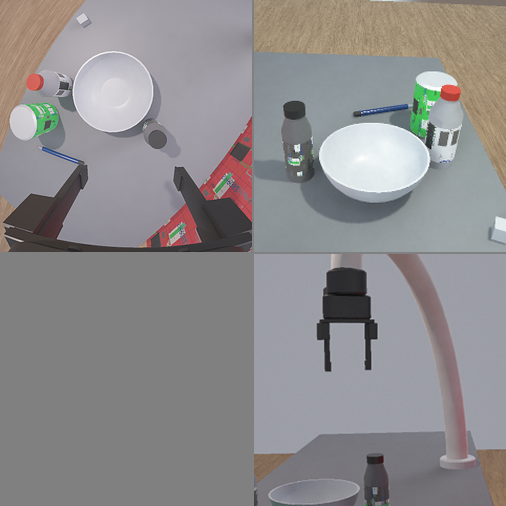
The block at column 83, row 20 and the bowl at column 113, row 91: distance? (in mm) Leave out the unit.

190

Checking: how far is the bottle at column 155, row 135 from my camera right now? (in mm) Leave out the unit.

274

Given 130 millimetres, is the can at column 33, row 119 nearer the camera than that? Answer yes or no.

No.

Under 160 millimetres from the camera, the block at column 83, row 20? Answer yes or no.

No.

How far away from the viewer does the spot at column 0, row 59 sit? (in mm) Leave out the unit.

1194

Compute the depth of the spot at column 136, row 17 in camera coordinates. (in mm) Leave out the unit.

358

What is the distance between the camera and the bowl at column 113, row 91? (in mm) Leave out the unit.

387

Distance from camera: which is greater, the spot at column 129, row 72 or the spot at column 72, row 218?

spot at column 72, row 218

